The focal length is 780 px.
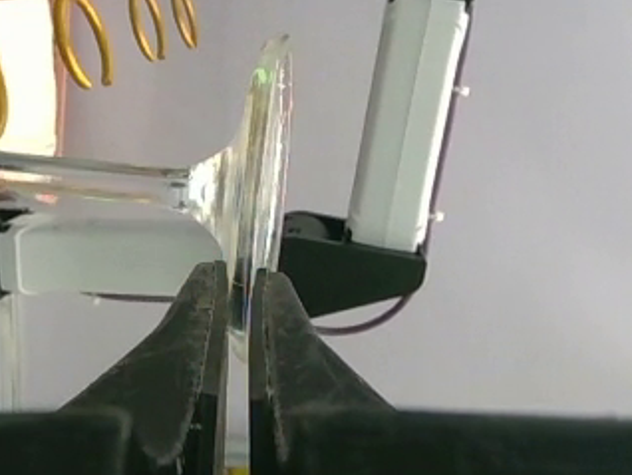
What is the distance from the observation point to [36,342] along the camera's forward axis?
0.95 metres

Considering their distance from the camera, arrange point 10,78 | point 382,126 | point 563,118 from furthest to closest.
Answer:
point 563,118 → point 10,78 → point 382,126

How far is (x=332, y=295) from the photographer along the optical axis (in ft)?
1.89

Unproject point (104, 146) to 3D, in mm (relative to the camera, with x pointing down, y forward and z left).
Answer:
(-111, 923, 257)

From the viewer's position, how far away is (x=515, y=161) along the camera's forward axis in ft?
2.95

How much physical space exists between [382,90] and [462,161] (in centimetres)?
37.6

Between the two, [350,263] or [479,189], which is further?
[479,189]

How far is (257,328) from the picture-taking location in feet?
0.35

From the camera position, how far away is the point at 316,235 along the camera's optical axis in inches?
23.02

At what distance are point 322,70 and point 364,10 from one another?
83mm

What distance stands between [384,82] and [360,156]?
5.6 centimetres

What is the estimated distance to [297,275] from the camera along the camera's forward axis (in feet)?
1.87

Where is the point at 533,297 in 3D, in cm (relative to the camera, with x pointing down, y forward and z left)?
(6.6, 91.3, -24.5)

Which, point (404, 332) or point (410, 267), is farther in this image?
point (404, 332)

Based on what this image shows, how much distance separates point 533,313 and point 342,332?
0.712 ft

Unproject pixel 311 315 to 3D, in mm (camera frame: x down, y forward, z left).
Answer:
(56, 580, 5)

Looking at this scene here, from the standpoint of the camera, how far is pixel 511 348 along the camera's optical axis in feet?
3.02

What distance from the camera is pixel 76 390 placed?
3.126ft

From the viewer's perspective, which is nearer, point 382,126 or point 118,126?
point 382,126

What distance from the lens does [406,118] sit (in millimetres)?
548

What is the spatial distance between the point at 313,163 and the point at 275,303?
2.645 feet

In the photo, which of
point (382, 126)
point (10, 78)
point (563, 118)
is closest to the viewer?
point (382, 126)

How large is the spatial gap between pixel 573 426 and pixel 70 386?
0.99 meters
